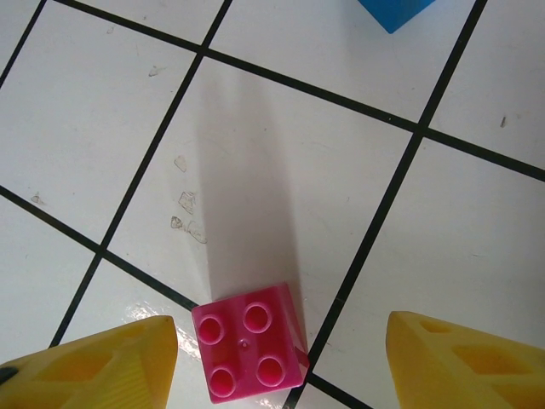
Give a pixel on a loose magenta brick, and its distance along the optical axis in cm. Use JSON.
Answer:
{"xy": [249, 340], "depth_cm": 10.9}

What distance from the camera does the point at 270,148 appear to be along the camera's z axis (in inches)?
5.39

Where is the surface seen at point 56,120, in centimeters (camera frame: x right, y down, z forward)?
(-10.5, -4.3, 16.2)

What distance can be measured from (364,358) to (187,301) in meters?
0.071

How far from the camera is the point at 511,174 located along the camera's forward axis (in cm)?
11.7

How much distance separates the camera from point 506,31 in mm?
124

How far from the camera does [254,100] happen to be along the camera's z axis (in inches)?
5.57

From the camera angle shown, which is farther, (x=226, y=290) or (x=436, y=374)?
(x=226, y=290)

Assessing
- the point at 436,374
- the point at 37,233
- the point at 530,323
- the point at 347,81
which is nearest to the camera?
the point at 436,374

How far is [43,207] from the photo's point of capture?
15.7 cm

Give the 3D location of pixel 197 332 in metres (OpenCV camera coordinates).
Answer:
(-0.024, 0.040, 0.108)

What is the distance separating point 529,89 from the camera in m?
0.120

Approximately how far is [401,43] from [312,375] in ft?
0.431

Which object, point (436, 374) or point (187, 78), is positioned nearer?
point (436, 374)

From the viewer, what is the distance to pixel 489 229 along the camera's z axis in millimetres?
116

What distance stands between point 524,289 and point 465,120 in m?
0.062

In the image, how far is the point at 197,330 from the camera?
0.356 ft

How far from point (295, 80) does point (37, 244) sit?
13.8 cm
